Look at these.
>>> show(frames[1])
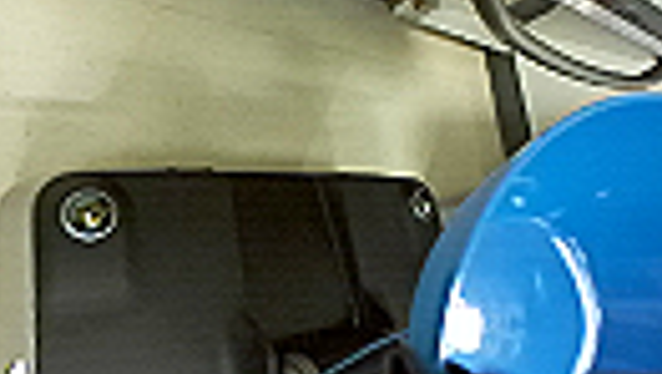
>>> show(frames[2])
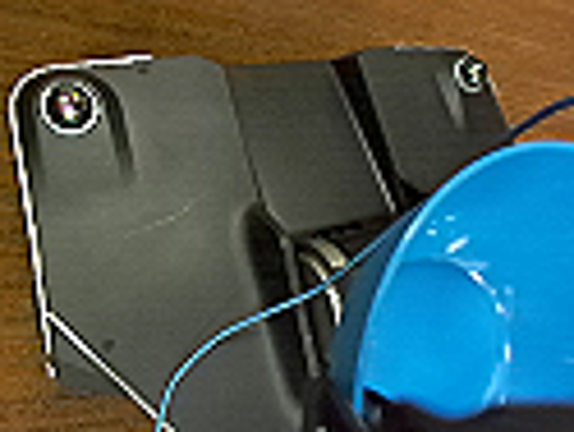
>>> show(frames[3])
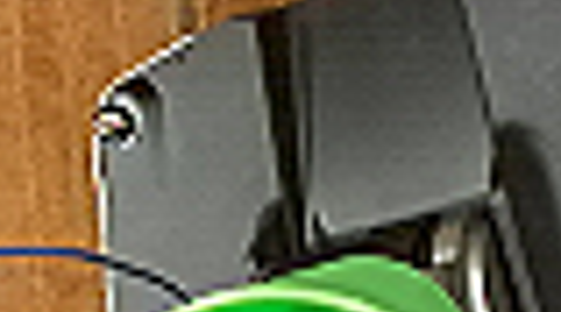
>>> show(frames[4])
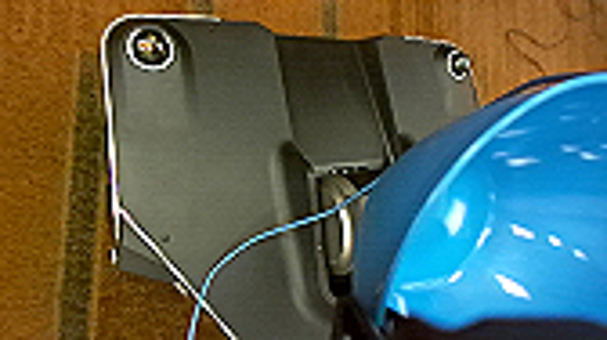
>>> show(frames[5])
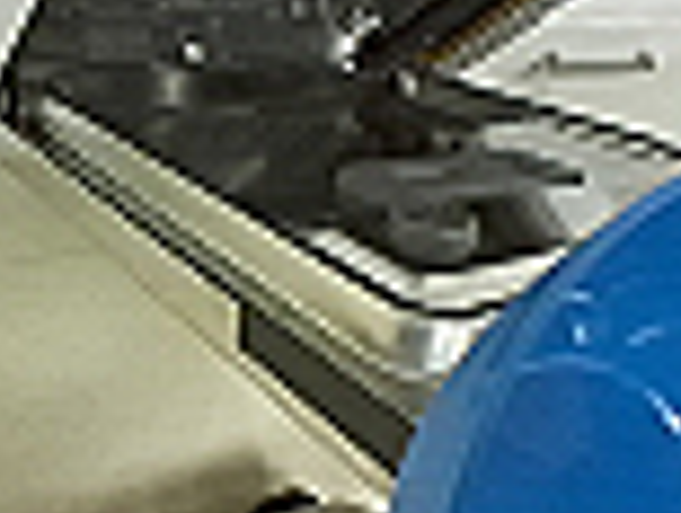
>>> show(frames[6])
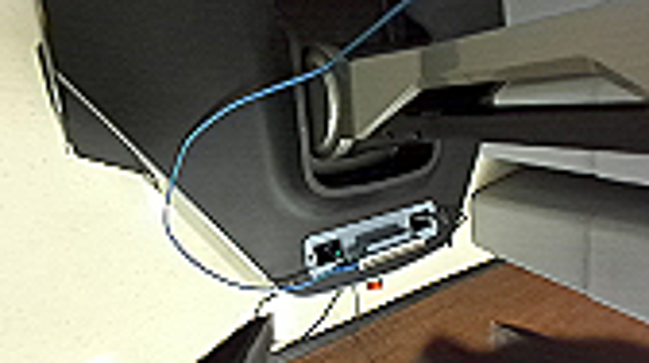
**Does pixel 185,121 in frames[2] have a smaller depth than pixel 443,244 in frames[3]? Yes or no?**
no

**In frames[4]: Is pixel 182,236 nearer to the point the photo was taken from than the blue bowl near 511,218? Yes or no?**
no

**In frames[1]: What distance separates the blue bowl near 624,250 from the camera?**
19.3 centimetres

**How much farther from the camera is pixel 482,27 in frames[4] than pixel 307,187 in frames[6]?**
67.5 centimetres

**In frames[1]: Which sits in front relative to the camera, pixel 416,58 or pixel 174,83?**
pixel 174,83

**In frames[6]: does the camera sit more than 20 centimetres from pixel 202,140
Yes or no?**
yes

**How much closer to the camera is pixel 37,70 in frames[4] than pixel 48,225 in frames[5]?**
40.2 centimetres

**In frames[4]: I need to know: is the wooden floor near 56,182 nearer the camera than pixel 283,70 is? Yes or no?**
no

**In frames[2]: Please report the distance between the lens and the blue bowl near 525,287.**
20.1 centimetres

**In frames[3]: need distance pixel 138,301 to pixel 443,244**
36.1 centimetres

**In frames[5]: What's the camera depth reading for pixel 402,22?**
109.3 centimetres

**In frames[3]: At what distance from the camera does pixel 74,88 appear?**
116.5 centimetres

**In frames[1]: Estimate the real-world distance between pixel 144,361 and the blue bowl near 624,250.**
47.4 centimetres

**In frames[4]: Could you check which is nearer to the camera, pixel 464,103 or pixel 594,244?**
pixel 594,244

